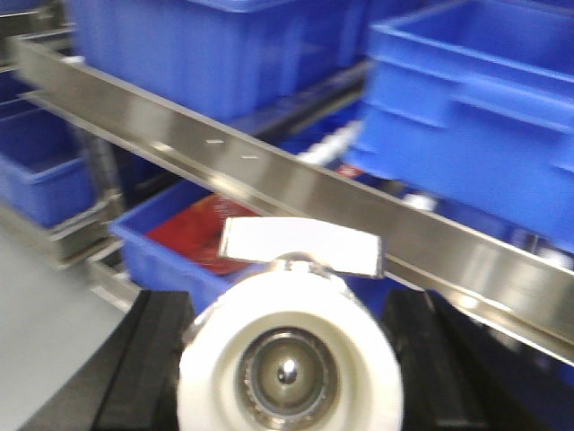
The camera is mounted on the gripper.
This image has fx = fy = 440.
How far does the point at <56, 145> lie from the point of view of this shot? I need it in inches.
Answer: 58.5in.
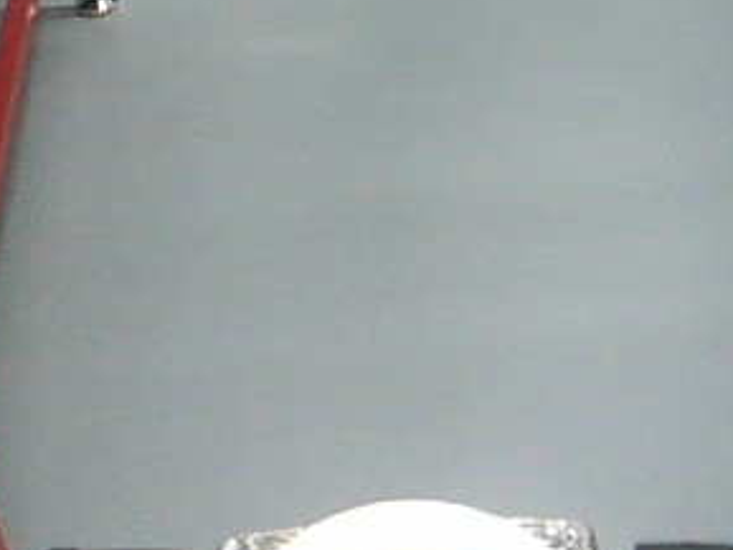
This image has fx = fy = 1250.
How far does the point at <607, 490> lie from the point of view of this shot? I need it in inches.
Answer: 59.2in.
